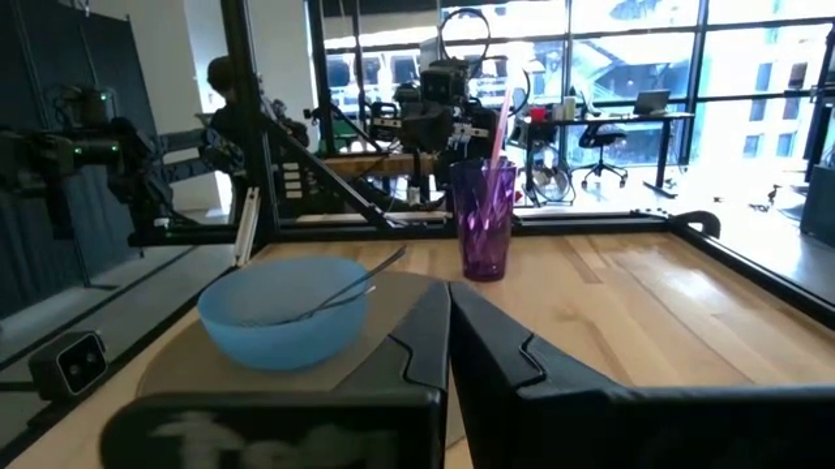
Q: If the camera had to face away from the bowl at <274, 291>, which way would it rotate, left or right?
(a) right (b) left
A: a
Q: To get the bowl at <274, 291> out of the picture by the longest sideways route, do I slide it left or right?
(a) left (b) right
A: b
